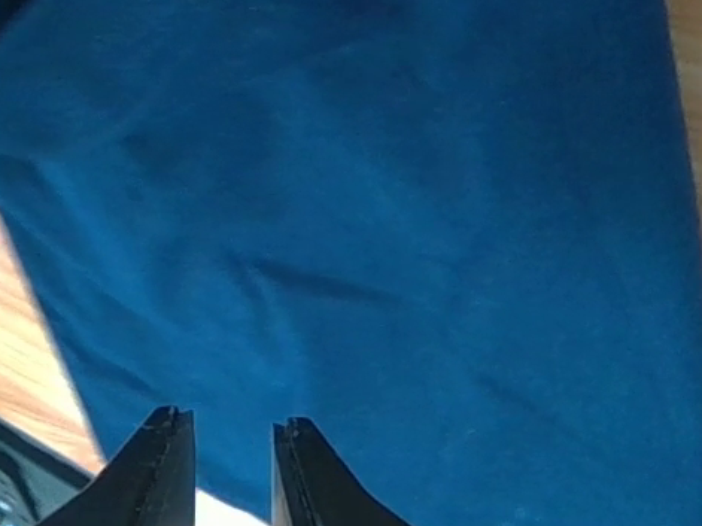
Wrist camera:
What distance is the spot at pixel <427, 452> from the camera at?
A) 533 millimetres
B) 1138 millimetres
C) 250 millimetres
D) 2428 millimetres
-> C
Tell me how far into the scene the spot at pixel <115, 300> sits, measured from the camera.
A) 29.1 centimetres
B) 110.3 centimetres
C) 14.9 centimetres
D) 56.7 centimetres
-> A
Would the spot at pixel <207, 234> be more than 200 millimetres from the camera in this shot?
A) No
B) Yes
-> B
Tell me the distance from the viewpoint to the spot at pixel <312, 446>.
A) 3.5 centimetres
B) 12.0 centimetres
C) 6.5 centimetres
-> B
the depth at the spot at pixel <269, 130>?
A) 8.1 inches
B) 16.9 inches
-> A
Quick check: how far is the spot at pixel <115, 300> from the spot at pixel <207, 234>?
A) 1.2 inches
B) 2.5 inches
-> B
